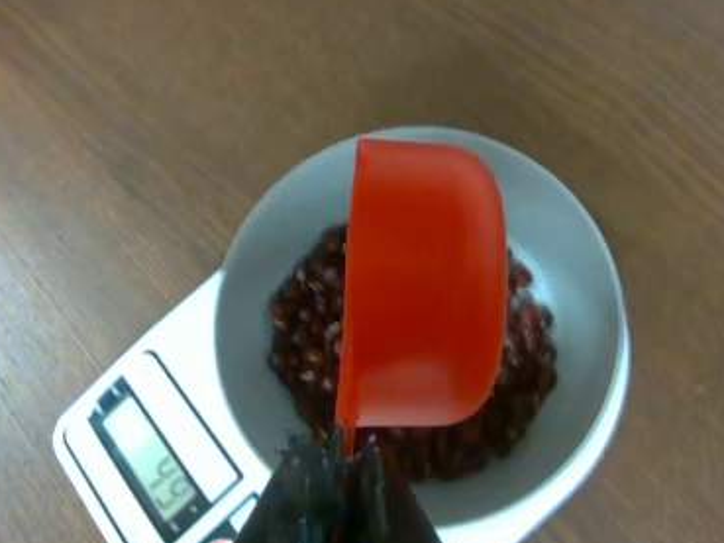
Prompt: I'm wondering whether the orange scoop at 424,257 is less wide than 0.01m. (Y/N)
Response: N

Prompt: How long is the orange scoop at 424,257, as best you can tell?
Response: Estimated 0.051m.

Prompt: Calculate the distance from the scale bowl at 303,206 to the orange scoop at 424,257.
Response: Approximately 0.119m.

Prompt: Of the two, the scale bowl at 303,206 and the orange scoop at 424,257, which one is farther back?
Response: The scale bowl is the farther one.

